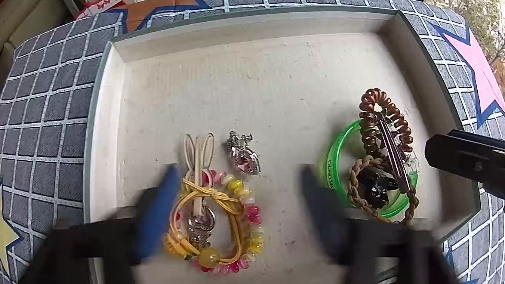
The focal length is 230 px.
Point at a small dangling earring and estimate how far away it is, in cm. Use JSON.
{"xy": [246, 160], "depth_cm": 15.0}
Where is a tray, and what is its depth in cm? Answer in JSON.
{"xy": [285, 76], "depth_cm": 18.9}
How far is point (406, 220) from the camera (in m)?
0.111
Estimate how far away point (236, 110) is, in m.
0.177
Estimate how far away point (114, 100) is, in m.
0.180
